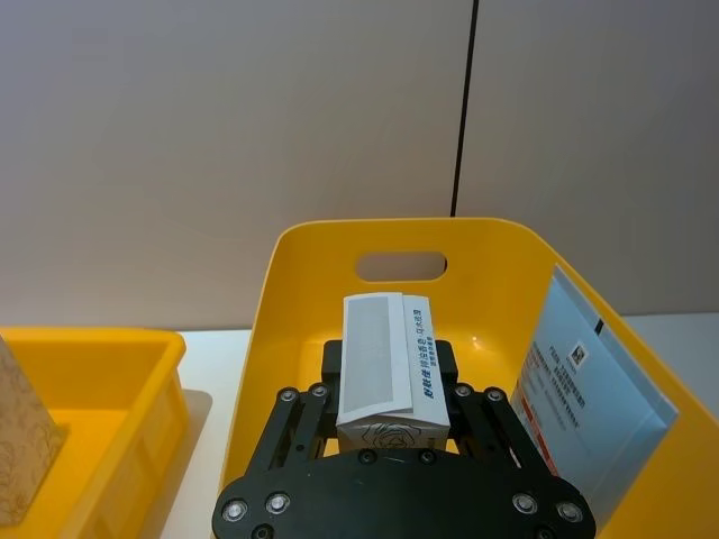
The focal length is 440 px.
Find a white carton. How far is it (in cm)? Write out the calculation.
Position in the image: (393, 407)
Edges: (341, 371), (440, 370)
Size in the image = √((440 - 341)² + (371 - 370)²) = 99 px
Actual size ≈ 3.3 cm
Depth = focal length × actual size / size in the image = 440 × 3.3 / 99 = 14.7 cm
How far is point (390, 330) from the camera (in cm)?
15.9
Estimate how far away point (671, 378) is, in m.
0.21
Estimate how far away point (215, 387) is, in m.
0.36
